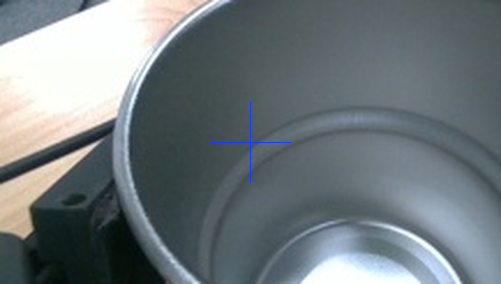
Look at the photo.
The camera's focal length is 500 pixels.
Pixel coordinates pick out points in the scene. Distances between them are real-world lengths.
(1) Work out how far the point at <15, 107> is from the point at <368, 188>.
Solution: 25.1cm
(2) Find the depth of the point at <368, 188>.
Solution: 12.4cm
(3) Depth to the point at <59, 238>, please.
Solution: 7.5cm
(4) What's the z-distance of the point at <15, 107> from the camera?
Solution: 31.2cm
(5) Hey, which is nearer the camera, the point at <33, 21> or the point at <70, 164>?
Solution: the point at <70, 164>
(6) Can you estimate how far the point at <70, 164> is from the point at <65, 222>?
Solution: 22.0cm
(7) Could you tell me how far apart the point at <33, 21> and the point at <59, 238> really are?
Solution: 148.0cm
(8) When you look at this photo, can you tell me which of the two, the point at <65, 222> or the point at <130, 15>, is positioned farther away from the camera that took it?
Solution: the point at <130, 15>
